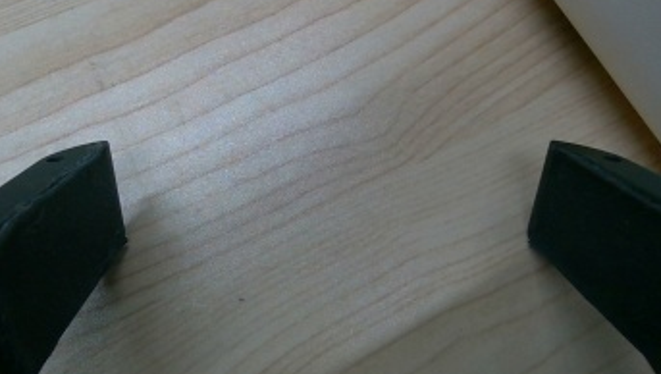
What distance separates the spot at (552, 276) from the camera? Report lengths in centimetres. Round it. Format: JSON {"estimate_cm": 10}
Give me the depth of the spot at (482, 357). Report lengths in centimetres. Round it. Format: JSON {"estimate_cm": 9}
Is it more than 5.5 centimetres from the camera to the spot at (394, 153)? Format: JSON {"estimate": true}
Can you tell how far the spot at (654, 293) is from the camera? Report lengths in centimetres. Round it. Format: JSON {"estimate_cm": 7}
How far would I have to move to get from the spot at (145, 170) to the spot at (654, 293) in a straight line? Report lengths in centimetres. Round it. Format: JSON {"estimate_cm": 10}
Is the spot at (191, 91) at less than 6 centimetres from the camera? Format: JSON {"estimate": false}
